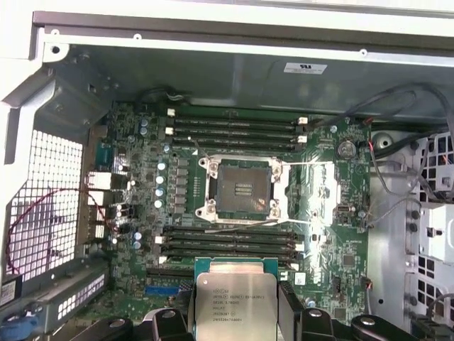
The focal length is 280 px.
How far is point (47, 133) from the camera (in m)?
0.221
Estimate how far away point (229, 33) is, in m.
0.169
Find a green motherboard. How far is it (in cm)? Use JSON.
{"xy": [157, 145], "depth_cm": 31.4}
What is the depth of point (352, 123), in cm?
32.0
